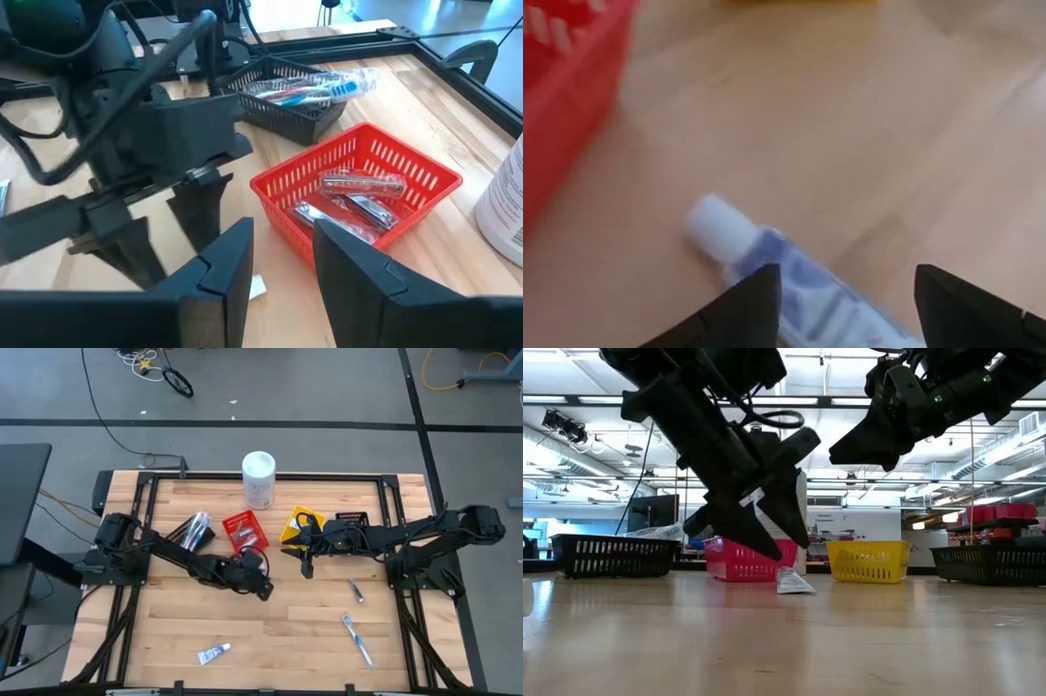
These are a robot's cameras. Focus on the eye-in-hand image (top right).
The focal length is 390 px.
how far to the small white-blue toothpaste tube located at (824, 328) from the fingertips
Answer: 2 centimeters
